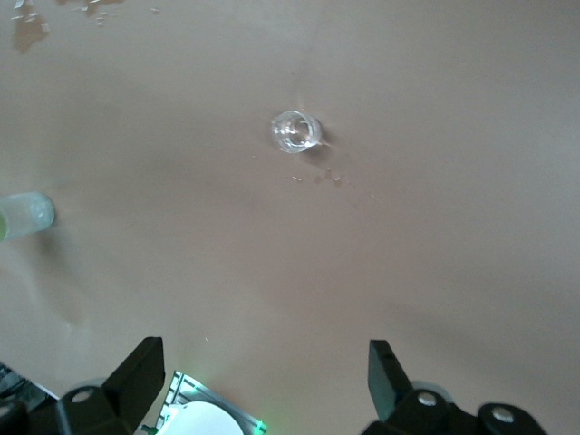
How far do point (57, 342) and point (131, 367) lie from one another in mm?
777

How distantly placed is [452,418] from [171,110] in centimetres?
52.1

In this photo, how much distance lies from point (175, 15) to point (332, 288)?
0.44 metres

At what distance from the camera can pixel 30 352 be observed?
2.514 feet

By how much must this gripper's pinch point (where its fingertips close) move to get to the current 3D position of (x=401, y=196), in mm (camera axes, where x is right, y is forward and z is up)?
(151, 285, 89)

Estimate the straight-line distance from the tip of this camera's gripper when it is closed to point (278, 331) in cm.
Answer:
41.0

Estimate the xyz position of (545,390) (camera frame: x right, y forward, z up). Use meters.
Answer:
(0.331, 0.455, -0.224)

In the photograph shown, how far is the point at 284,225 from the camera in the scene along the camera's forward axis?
0.51m

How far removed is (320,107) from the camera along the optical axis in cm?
45.2

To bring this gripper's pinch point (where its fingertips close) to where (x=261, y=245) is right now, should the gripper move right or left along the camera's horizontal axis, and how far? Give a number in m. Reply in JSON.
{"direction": "left", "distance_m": 0.035}

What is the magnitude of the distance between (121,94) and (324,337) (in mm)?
486

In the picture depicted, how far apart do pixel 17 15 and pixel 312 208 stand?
1.847 feet

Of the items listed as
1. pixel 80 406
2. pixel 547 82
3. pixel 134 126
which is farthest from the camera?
pixel 134 126

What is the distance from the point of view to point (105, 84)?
1.773 feet

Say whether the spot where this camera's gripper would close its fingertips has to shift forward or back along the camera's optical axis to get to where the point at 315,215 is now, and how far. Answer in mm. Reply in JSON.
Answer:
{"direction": "forward", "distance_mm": 326}

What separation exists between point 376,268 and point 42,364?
30.16 inches

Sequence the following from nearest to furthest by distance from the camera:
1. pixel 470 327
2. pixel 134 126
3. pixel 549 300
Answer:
pixel 549 300 < pixel 470 327 < pixel 134 126

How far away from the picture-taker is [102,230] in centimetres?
61.5

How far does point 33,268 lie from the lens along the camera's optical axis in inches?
27.34

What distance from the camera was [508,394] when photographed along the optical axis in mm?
471

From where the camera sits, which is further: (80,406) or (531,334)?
(531,334)

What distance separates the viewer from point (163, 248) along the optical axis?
1.917ft

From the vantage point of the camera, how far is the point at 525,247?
1.378 feet

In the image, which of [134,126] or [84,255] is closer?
[134,126]

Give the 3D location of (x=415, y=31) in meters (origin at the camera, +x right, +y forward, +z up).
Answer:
(0.141, 0.398, 0.215)

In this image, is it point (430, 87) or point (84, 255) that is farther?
point (84, 255)

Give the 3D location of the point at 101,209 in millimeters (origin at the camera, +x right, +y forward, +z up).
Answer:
(-332, 604, 16)
